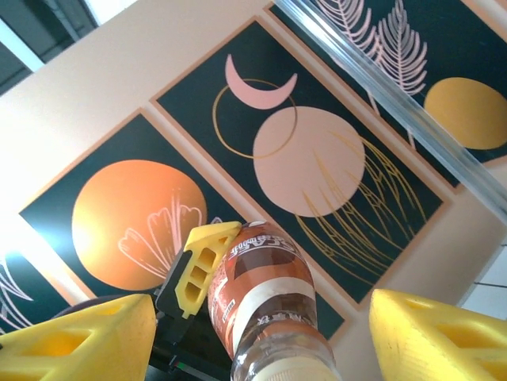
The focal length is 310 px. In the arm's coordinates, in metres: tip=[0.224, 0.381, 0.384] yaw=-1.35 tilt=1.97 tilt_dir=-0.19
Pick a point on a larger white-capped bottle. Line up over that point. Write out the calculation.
Larger white-capped bottle: pixel (261, 293)
Spot straight below the gripper: (308, 361)
Gap right in the image ≈ -0.002 m
Gap up in the image ≈ 0.039 m
Image right, in the arm's axes = (cos(yaw), sin(yaw)) = (cos(-1.35), sin(-1.35)) = (0.219, -0.976)
Image up, in the arm's axes = (-sin(yaw), cos(yaw)) = (0.976, 0.219)
Move = gap right × image right + gap up × image up = -0.002 × (0.219, -0.976) + 0.039 × (0.976, 0.219) = (0.038, 0.010) m
New position = tip + move = (0.224, 0.381) + (0.038, 0.010) = (0.262, 0.391) m
Length of the move = √(0.038² + 0.010²) = 0.039 m
Lined up to begin with (within 0.02 m)? 0.039 ≥ 0.02, so no
